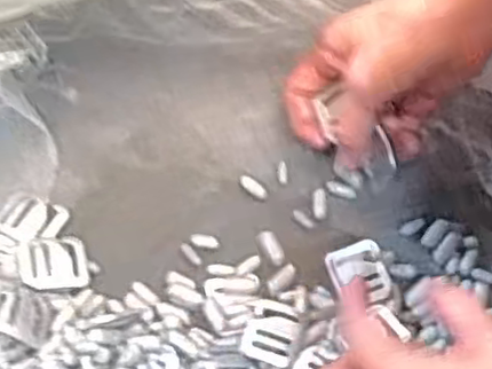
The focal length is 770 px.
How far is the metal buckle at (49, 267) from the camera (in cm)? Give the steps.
Endpoints: (17, 263), (90, 263)
Actual span ~ 4.1 cm
Span in the image = 90 - 17 = 73 px
Depth = focal length * actual span / span in the image = 770 * 4.1 / 73 = 43.2 cm
